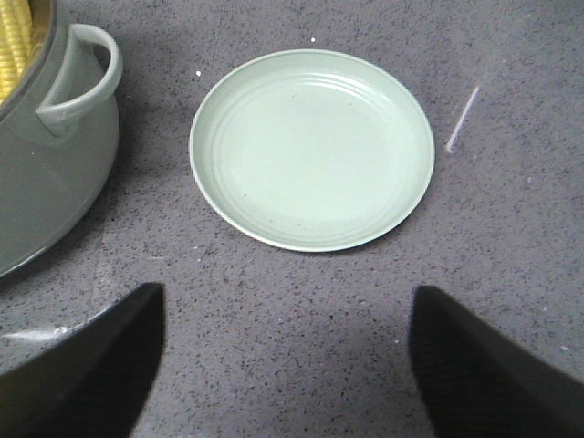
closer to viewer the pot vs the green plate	the pot
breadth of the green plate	7.8 inches
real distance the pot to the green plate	8.0 inches
